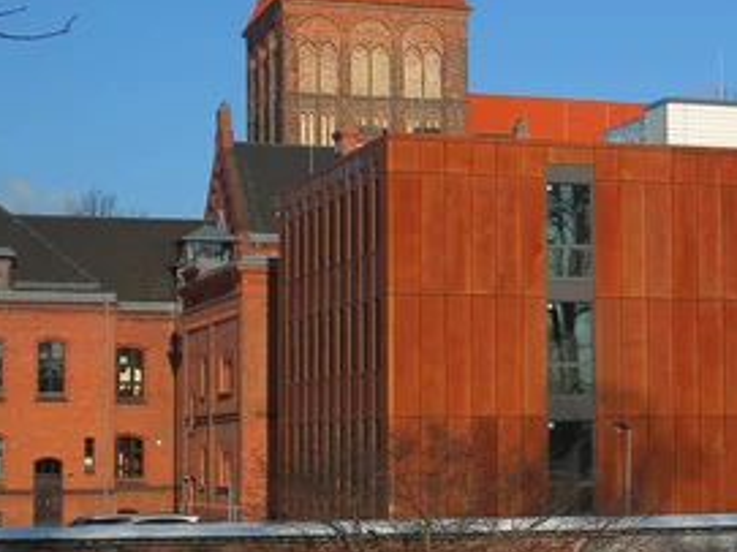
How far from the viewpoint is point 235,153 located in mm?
63807

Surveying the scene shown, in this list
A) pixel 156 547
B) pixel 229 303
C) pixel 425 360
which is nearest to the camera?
pixel 156 547

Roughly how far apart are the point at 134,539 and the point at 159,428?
127 ft

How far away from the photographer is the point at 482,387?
38.1 metres

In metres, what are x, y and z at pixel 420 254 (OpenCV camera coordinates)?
(1.01, -0.42, 38.38)

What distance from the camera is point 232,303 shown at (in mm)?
55053

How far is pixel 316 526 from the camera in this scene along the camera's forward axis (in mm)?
24583

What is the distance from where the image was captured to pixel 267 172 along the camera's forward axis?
63374mm

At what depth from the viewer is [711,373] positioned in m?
39.0

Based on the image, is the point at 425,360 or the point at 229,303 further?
the point at 229,303

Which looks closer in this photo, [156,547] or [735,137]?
[156,547]

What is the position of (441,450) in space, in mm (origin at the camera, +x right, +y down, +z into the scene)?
(1306, 3086, 35116)

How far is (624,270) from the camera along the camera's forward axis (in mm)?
38995

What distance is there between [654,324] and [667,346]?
50 centimetres

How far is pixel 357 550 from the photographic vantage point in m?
23.6

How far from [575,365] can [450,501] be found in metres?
12.6

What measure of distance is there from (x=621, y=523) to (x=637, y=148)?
15311mm

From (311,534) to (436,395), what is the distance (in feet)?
45.3

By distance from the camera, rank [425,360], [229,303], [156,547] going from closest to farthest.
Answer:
[156,547], [425,360], [229,303]

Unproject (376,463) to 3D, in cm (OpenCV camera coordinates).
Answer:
(13, 303, 3199)

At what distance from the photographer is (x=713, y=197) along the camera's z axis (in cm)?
3955

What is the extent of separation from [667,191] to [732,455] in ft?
17.6

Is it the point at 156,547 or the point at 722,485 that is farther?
the point at 722,485
